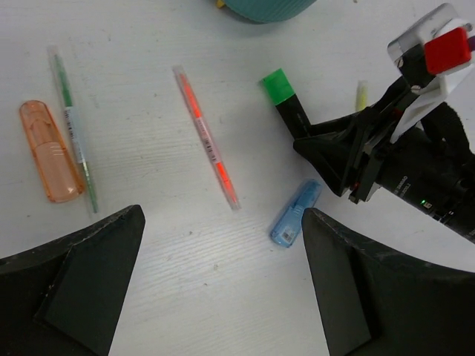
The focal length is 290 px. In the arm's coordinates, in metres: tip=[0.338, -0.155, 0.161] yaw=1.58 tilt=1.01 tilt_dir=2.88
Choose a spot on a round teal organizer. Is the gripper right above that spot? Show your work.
Round teal organizer: pixel (263, 14)
Spot straight below the gripper: (169, 208)
Offset right in the image ≈ 0.080 m
Offset up in the image ≈ 0.190 m
Image right, in the arm's axes = (cos(yaw), sin(yaw)) = (cos(1.58), sin(1.58)) = (-0.009, 1.000)
Image up, in the arm's axes = (-sin(yaw), cos(yaw)) = (-1.000, -0.009)
Move = offset right · image right + offset up · image up = 0.080 · (-0.009, 1.000) + 0.190 · (-1.000, -0.009) = (-0.191, 0.078) m
Goal = tip + move = (0.338, -0.155) + (-0.191, 0.078) = (0.147, -0.077) m
Distance to move = √((-0.191)² + 0.078²) = 0.206 m
Lined up (within 0.02 m)? 0.206 ≥ 0.02, so no
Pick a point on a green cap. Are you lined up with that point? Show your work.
Green cap: pixel (277, 85)
Spot straight below the gripper: (169, 208)
Offset right in the image ≈ 0.110 m
Offset up in the image ≈ 0.132 m
Image right, in the arm's axes = (cos(yaw), sin(yaw)) = (cos(1.58), sin(1.58)) = (-0.009, 1.000)
Image up, in the arm's axes = (-sin(yaw), cos(yaw)) = (-1.000, -0.009)
Move = offset right · image right + offset up · image up = 0.110 · (-0.009, 1.000) + 0.132 · (-1.000, -0.009) = (-0.133, 0.109) m
Goal = tip + move = (0.338, -0.155) + (-0.133, 0.109) = (0.205, -0.046) m
Distance to move = √((-0.133)² + 0.109²) = 0.172 m
Lined up (within 0.02 m)? 0.172 ≥ 0.02, so no
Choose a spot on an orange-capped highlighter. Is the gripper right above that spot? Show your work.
Orange-capped highlighter: pixel (63, 185)
Spot straight below the gripper: (169, 208)
Offset right in the image ≈ -0.090 m
Offset up in the image ≈ 0.020 m
Image right, in the arm's axes = (cos(yaw), sin(yaw)) = (cos(1.58), sin(1.58)) = (-0.009, 1.000)
Image up, in the arm's axes = (-sin(yaw), cos(yaw)) = (-1.000, -0.009)
Move = offset right · image right + offset up · image up = -0.090 · (-0.009, 1.000) + 0.020 · (-1.000, -0.009) = (-0.019, -0.090) m
Goal = tip + move = (0.338, -0.155) + (-0.019, -0.090) = (0.319, -0.245) m
Distance to move = √((-0.019)² + (-0.090)²) = 0.092 m
Lined up (within 0.02 m)? 0.092 ≥ 0.02, so no
